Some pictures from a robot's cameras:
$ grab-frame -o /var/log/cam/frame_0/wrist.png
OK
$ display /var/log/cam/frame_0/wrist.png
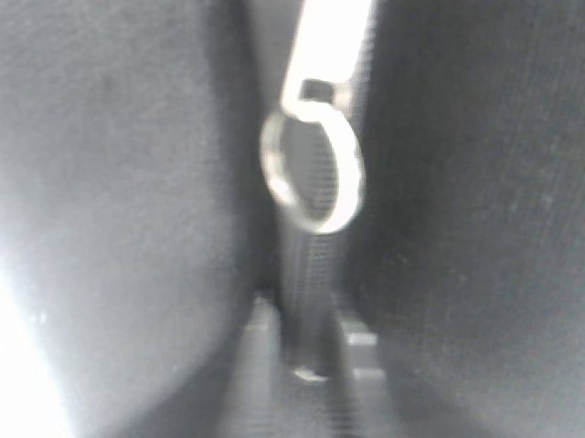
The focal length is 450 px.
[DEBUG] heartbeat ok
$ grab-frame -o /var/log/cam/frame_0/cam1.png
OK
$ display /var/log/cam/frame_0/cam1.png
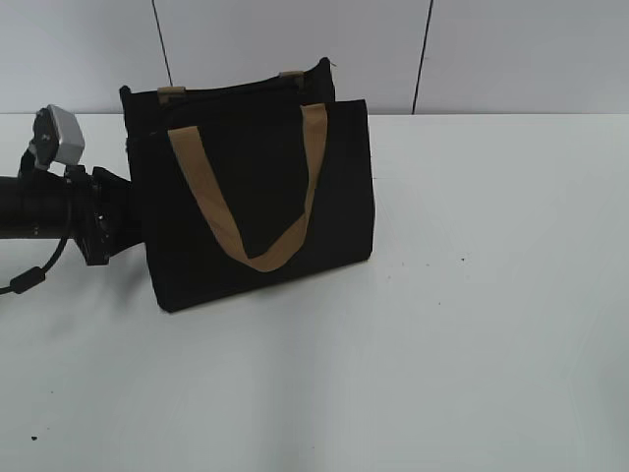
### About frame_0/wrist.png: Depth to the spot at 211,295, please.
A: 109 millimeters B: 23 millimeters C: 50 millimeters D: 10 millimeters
A

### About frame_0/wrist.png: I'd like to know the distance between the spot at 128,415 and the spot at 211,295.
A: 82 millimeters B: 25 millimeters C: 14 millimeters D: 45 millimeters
D

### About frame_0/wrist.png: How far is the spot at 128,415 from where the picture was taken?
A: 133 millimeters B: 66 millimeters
B

